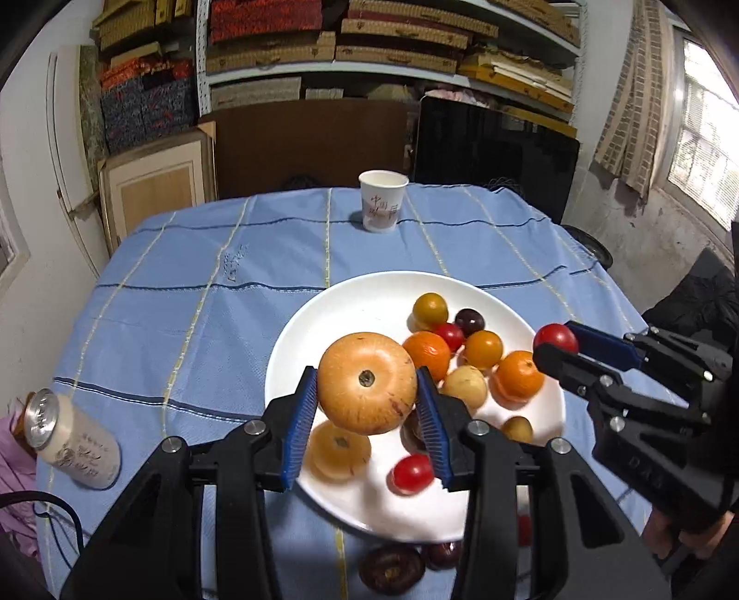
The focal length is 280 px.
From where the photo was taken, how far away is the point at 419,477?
160 millimetres

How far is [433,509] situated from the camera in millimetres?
159

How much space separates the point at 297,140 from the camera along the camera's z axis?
1010mm

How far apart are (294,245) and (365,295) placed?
16.3cm

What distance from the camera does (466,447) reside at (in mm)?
68

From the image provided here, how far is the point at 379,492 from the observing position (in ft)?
0.56

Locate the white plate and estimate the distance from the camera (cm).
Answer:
(369, 295), 29.2 cm

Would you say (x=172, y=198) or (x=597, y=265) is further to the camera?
(x=172, y=198)

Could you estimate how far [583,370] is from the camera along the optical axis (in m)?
0.11

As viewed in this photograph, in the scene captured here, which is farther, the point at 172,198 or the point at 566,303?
the point at 172,198

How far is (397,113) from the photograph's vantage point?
101.1cm

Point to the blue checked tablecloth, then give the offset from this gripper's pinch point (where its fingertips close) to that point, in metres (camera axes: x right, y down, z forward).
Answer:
[184,300], offset (-0.223, -0.039, 0.170)

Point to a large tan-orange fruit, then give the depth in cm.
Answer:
[366, 383], 10.2 cm

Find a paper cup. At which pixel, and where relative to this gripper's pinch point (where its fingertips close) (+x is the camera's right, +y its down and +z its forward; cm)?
(383, 207), offset (2.6, -17.6, 26.4)

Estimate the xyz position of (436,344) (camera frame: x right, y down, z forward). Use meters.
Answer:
(0.057, 0.032, 0.221)

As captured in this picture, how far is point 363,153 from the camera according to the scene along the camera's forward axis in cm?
109.9

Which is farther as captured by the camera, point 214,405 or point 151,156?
point 151,156

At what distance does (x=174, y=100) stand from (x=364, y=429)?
1461 mm

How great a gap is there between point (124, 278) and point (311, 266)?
29.6cm

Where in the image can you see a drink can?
[69,445]

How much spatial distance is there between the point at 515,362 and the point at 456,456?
0.18m

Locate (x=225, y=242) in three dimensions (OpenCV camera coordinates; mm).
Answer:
(-216, -96, 393)
